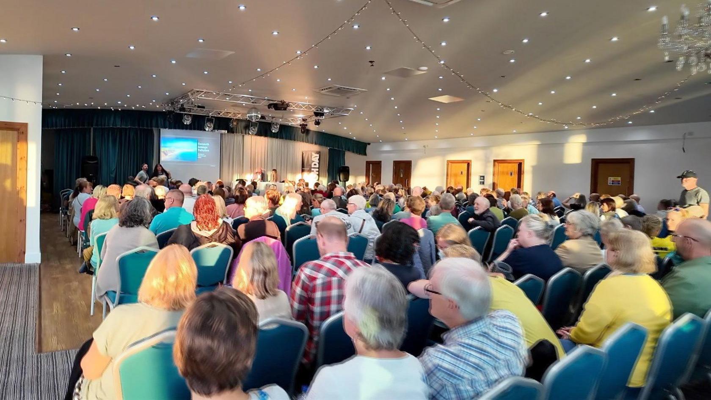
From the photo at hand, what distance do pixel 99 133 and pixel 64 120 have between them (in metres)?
1.15

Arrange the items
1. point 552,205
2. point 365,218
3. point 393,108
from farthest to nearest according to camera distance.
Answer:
point 393,108
point 552,205
point 365,218

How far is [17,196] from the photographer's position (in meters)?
7.23

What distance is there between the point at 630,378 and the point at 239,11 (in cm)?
619

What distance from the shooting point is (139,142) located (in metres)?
16.2

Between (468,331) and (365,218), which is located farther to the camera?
(365,218)

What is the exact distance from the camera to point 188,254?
7.00ft

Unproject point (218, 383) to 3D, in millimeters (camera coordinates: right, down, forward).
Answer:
(-393, 528, 1305)

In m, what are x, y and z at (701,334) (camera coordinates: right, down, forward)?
(1.75, 0.68, 2.30)

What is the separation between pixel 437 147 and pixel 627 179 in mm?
8025

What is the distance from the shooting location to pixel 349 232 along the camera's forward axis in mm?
5043

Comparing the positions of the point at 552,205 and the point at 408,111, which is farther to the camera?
the point at 408,111

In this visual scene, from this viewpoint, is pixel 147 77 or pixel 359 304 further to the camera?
pixel 147 77

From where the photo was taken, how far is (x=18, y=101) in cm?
710

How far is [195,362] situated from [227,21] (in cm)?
647

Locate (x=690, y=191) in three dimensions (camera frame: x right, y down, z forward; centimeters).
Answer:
(550, -13, 745)

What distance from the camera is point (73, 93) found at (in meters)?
12.0

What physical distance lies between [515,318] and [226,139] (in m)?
17.4

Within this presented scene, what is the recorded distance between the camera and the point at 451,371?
5.23 feet

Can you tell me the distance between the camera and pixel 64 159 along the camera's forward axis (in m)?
15.6

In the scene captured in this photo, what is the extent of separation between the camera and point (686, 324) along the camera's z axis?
2.14 metres

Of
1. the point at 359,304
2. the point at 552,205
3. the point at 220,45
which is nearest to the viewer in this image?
the point at 359,304

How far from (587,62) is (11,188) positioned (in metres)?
10.4
